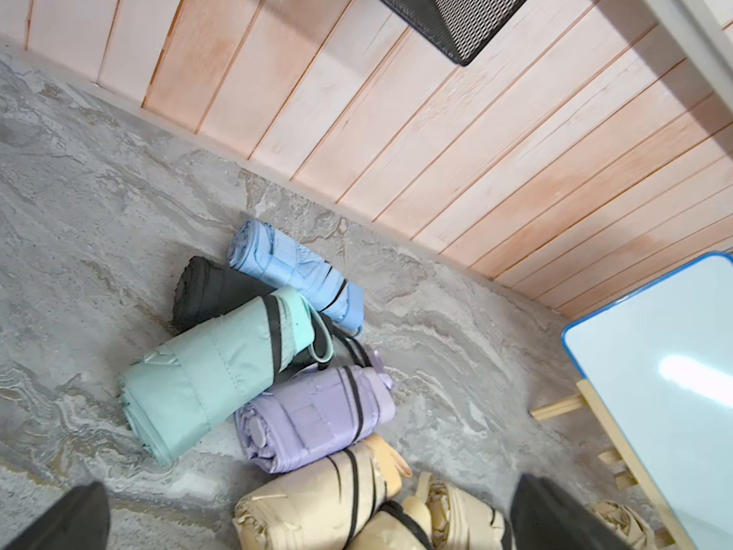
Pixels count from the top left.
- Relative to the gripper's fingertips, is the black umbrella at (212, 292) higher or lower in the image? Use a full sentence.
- The black umbrella at (212, 292) is higher in the image.
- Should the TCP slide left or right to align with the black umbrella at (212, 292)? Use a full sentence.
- In the photo, the black umbrella at (212, 292) is found to the left of the gripper.
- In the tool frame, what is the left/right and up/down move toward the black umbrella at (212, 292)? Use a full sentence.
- To center the black umbrella at (212, 292) on the tool axis, the gripper moves 8.2 centimeters left and 10.1 centimeters down.
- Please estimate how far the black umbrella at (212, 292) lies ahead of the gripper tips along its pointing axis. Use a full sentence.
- For the fingertips to be even with the black umbrella at (212, 292), the arm must advance 24.2 centimeters.
